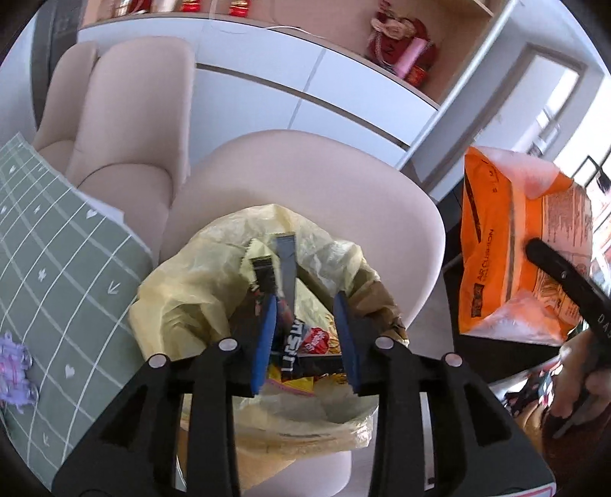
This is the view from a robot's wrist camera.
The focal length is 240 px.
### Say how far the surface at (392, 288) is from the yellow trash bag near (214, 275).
About 9.9 inches, straight-line.

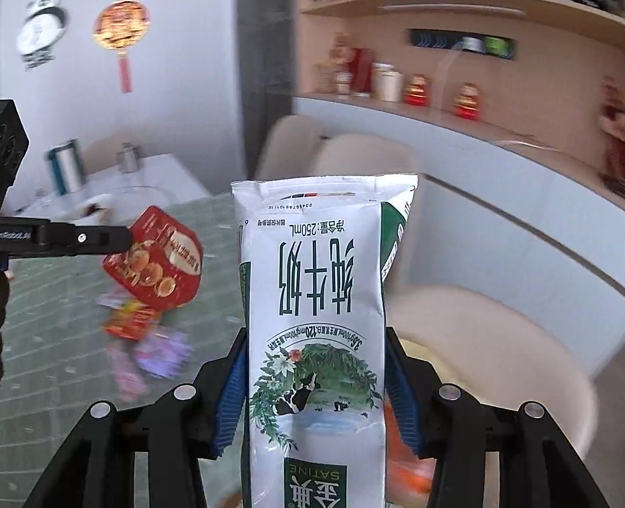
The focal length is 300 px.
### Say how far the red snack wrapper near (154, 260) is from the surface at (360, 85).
About 57.8 inches, straight-line.

